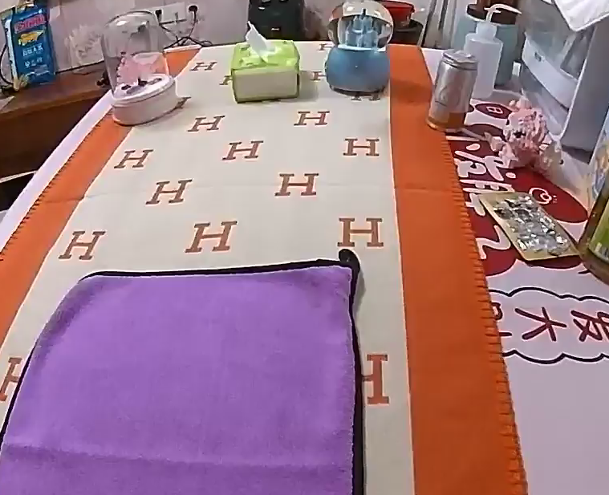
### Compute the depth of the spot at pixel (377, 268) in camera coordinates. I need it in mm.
450mm

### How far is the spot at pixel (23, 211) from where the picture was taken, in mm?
576mm

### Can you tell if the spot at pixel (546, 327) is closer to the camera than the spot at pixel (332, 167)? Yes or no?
Yes

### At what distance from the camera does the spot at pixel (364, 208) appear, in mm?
520mm

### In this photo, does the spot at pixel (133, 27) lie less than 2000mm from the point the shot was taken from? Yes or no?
Yes

